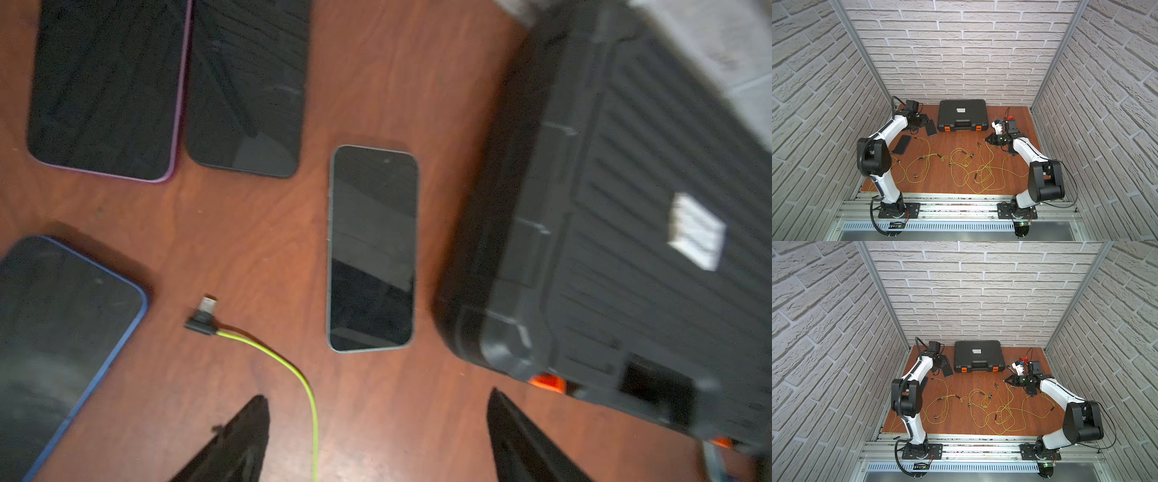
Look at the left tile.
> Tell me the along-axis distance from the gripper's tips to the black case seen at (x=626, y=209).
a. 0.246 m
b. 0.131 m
b
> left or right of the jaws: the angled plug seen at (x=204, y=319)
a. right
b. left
b
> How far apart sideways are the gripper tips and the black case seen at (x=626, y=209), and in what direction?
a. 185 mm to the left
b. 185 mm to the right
b
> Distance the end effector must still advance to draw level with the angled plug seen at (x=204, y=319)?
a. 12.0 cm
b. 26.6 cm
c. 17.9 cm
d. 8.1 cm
d
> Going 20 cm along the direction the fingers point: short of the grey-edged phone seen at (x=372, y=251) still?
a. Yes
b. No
b
